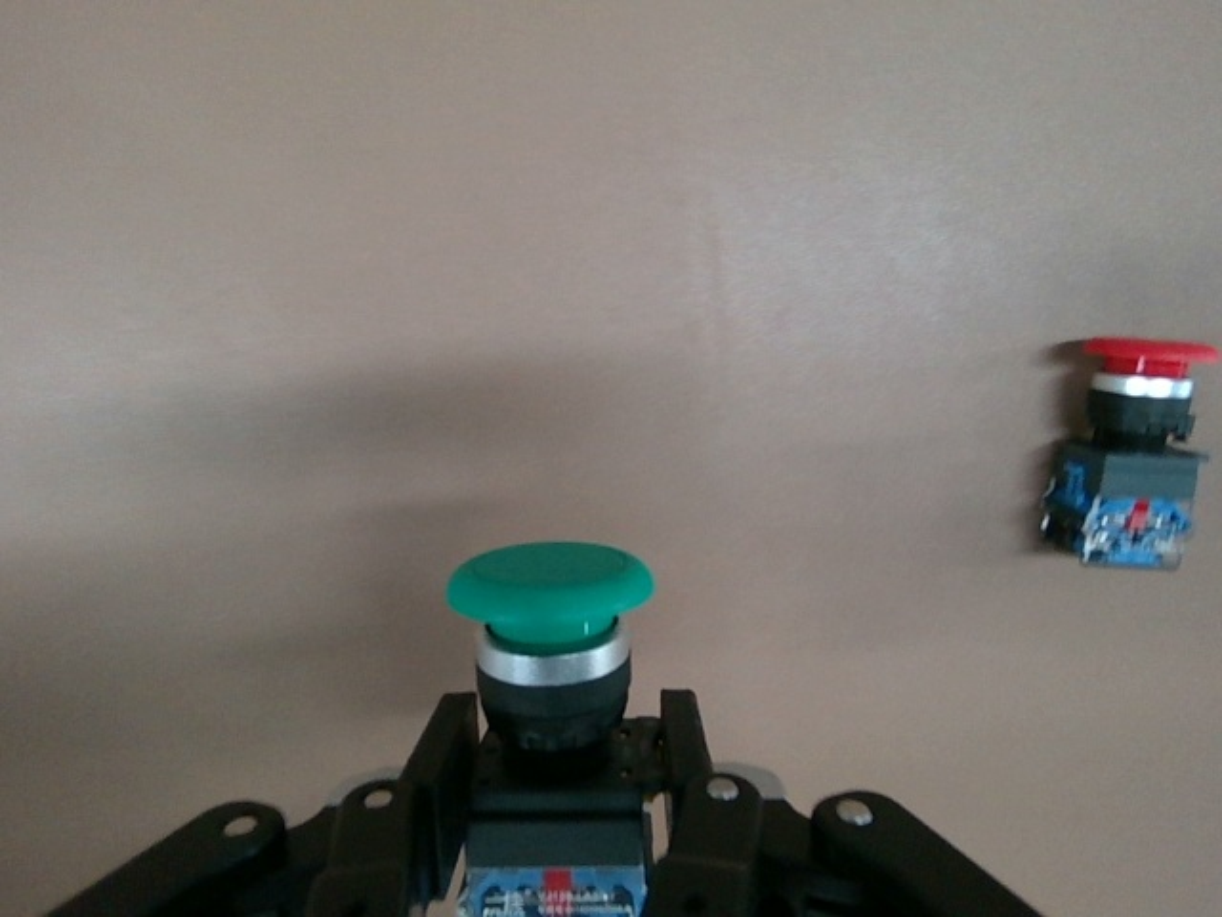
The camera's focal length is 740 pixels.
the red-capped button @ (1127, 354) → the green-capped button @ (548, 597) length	21.8 cm.
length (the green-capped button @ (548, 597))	3.7 cm.
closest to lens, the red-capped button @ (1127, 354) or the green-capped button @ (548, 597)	The green-capped button.
